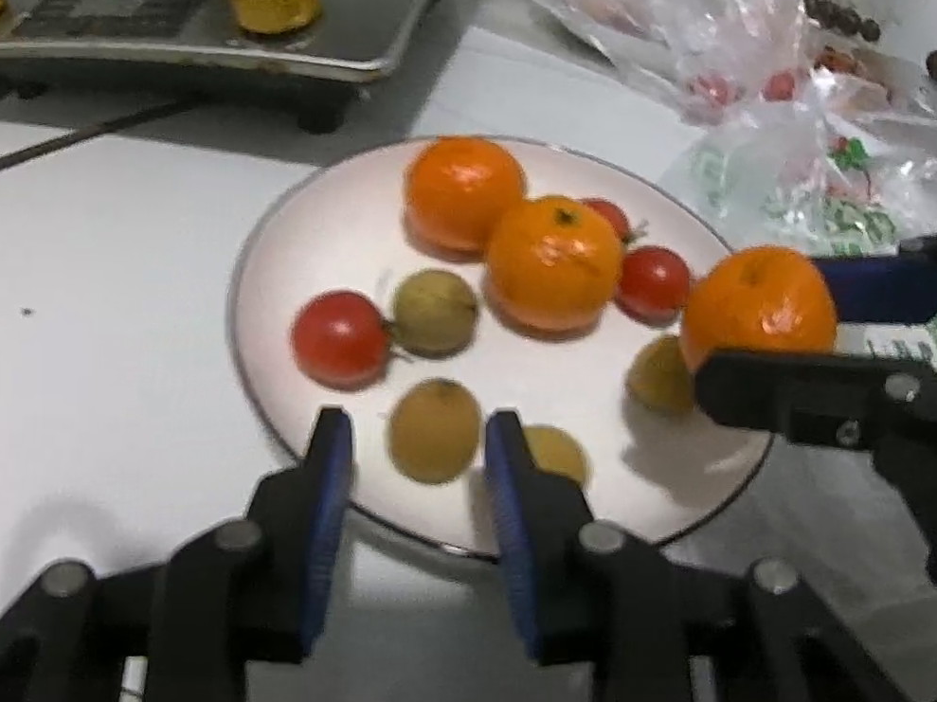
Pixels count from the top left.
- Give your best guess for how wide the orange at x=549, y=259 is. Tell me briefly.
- I'd say 42 millimeters.
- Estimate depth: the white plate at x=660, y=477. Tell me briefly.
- I'd estimate 153 millimeters.
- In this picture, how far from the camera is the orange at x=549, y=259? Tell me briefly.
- Close to 171 millimeters.
